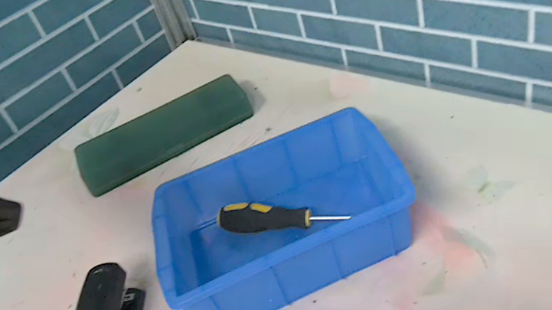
* **width across the blue bin @ (328, 168):** 13.8 centimeters
* **the blue bin @ (328, 168) length:** 20.4 centimeters
* **the blue bin @ (328, 168) camera depth:** 50.3 centimeters
